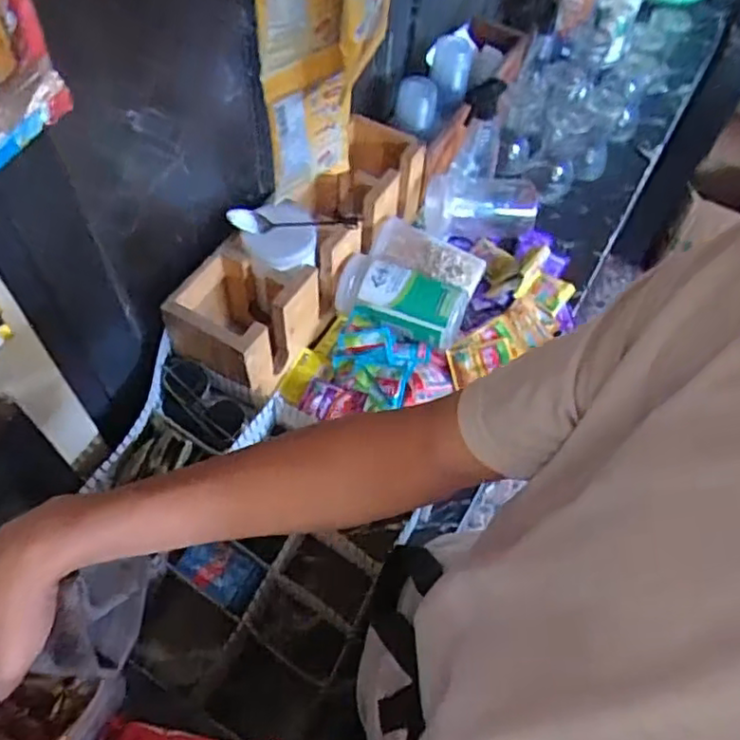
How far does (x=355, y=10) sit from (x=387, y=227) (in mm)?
441

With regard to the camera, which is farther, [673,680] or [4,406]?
[4,406]

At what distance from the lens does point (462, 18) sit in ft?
3.962

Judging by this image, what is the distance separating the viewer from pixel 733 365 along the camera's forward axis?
0.259 metres

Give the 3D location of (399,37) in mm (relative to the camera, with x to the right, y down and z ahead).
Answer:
(47, -527, 1012)

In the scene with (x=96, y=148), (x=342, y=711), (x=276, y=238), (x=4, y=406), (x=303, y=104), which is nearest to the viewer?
(x=303, y=104)

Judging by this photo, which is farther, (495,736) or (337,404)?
(337,404)

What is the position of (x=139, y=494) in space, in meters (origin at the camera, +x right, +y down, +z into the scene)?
(-0.141, 0.076, 0.391)

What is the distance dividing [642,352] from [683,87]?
1.352 metres

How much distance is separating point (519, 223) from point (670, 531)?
84.6 centimetres

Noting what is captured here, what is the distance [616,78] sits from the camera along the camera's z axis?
1.242 metres

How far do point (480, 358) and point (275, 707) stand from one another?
0.500 metres

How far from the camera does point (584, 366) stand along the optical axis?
0.346 metres

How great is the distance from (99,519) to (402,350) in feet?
1.863

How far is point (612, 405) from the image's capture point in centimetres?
32.1

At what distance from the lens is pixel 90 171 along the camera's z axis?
1036mm

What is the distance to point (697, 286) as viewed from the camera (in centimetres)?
28.7

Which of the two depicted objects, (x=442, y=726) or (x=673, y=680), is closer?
(x=673, y=680)

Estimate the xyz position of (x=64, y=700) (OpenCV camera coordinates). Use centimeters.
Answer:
(-22.5, 24.4, 47.2)

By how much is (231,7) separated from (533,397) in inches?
21.54

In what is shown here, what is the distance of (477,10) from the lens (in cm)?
125.3

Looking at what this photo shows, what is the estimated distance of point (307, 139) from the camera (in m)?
0.555

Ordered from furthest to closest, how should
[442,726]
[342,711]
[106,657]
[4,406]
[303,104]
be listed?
[342,711], [4,406], [303,104], [106,657], [442,726]
